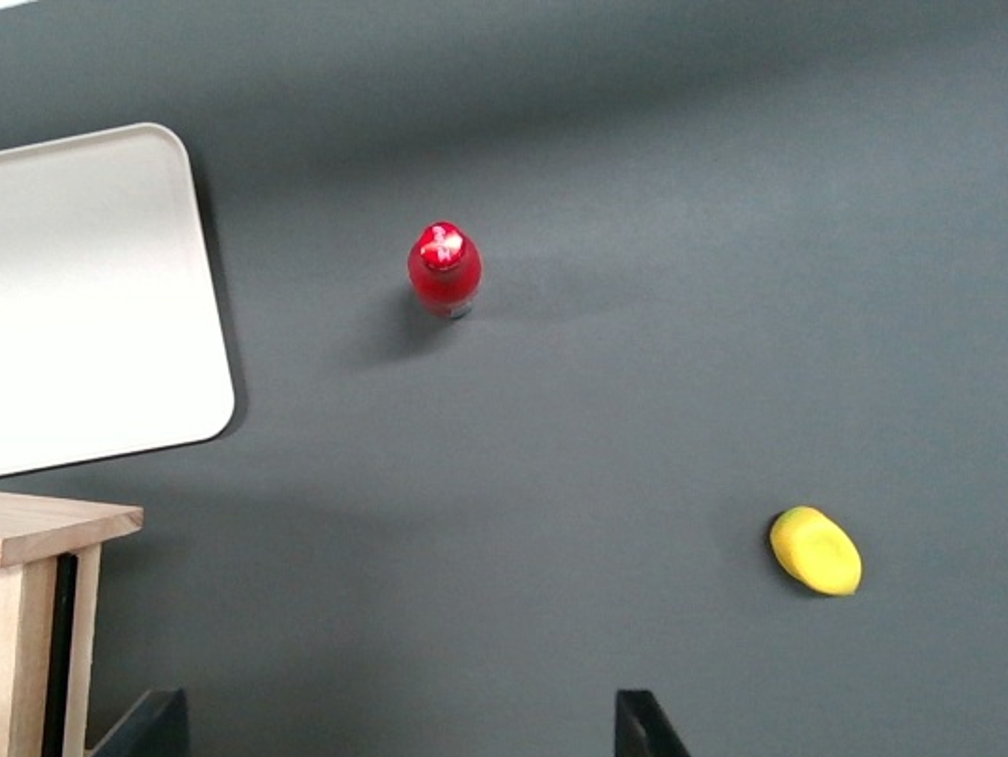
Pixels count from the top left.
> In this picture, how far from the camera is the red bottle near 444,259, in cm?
44.5
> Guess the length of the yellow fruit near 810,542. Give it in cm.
8.4
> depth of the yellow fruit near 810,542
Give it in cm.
60.0
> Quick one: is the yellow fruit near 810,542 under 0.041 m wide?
No
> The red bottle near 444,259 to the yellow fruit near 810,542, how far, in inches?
15.4
